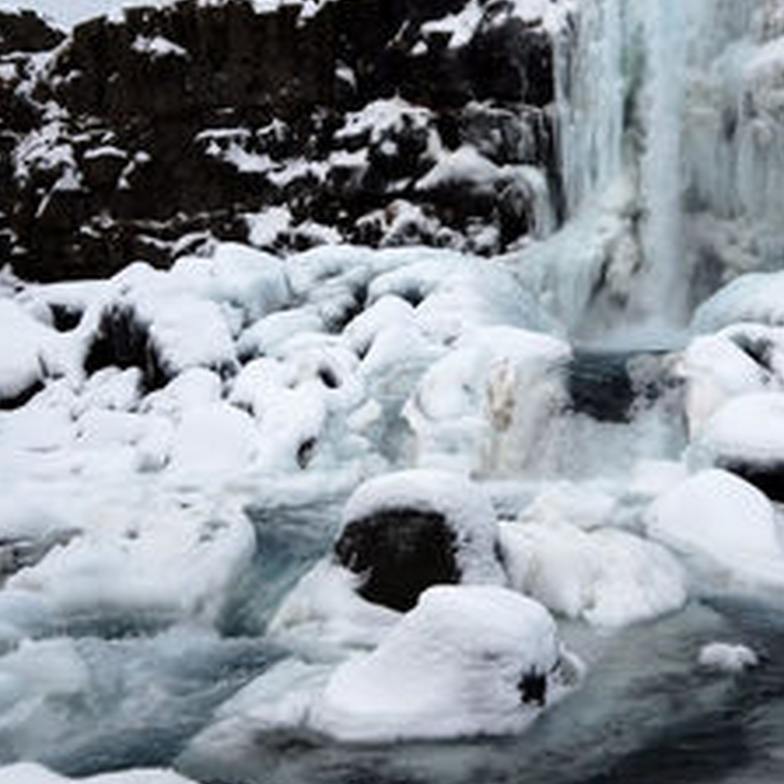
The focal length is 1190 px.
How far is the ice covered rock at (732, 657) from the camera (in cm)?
706.2
